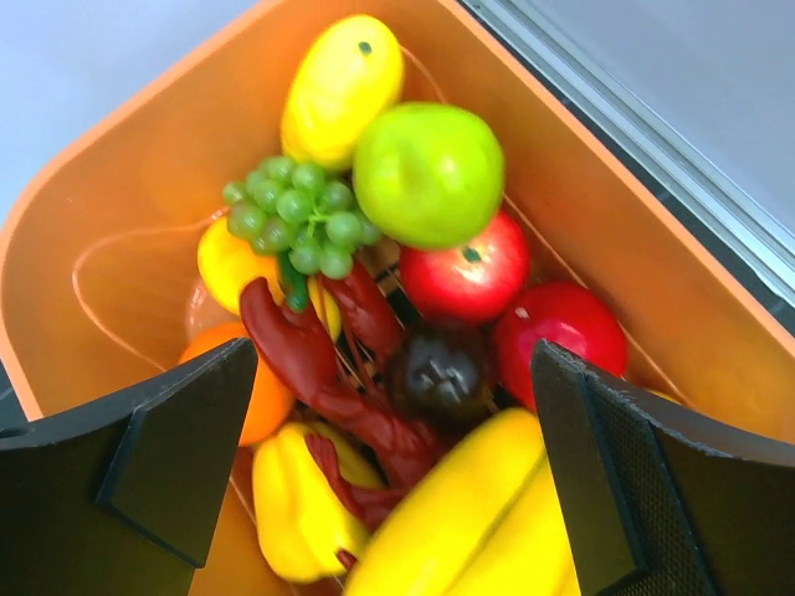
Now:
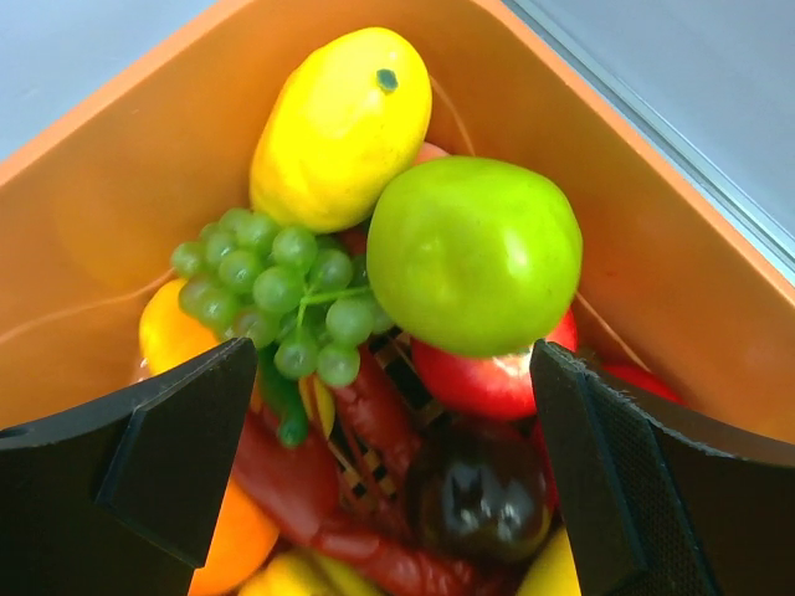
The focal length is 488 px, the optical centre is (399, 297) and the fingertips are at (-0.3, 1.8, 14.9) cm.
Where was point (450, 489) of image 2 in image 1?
[415, 363]
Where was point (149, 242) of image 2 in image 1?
[207, 183]
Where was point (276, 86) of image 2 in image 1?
[299, 62]
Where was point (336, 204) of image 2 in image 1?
[335, 140]
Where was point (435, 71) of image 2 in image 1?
[413, 49]
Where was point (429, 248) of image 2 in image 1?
[389, 162]
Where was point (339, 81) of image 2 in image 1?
[337, 52]
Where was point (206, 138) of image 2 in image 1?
[249, 100]
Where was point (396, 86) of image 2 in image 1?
[371, 52]
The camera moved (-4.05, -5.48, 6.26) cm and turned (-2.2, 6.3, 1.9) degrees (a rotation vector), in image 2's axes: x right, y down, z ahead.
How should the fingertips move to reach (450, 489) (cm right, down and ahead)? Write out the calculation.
Match in image 1: (415, 363)
Lens distortion: small
Corrected for the turn = (415, 363) rotated by (2.2, -6.3, -1.9) degrees = (363, 344)
Disparity in y = 344 - 489 = -145 px
Pixels from centre = 344 - 297 = 47 px
Depth = (focal length * move down - pixels from centre * move ahead) / disparity = (488 * (-5.48) - 47 * 6.26) / (-145) = (-2674.24 - 294.22) / (-145) = -2968.46 / (-145) = 20.5 cm
Right of the camera = (x - centre x) * depth / focal length = (450 - 399) * 20.5 / 488 = 2.1 cm
Down from the camera = (y - centre y) * depth / focal length = (489 - 297) * 20.5 / 488 = 8.1 cm
From the fingertips = (right, down, depth) - fingertips = (2.1, 8.1, 20.5) - (-0.3, 1.8, 14.9) = (2.4, 6.3, 5.6) cm
Between the fingers? no
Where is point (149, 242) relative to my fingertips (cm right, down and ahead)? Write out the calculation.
Match in image 1: (207, 183)
Lens distortion: small
Corrected for the turn = (207, 183) rotated by (2.2, -6.3, -1.9) degrees = (135, 164)
Disparity in y = 164 - 242 = -78 px
Pixels from centre = 164 - 297 = -133 px
Depth = (focal length * move down - pixels from centre * move ahead) / disparity = (488 * (-5.48) - (-133) * 6.26) / (-78) = (-2674.24 - (-832.58)) / (-78) = -1841.66 / (-78) = 23.6 cm
Right of the camera = (x - centre x) * depth / focal length = (149 - 399) * 23.6 / 488 = -12.1 cm
Down from the camera = (y - centre y) * depth / focal length = (242 - 297) * 23.6 / 488 = -2.7 cm
From the fingertips = (right, down, depth) - fingertips = (-12.1, -2.7, 23.6) - (-0.3, 1.8, 14.9) = (-11.8, -4.5, 8.7) cm
Between the fingers? no
